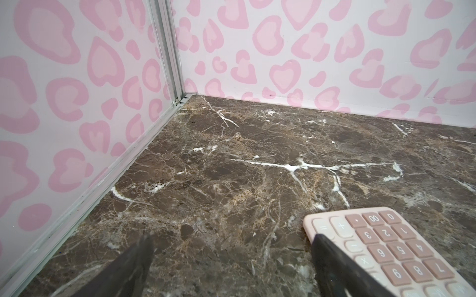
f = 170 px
the calculator seen at (401, 252) offset left or right of the jaws: Right by 169 millimetres
camera-to-calculator seen at (401, 252) distance: 164 millimetres
up/down move to align with the calculator seen at (401, 252) (tool frame): Down by 71 millimetres
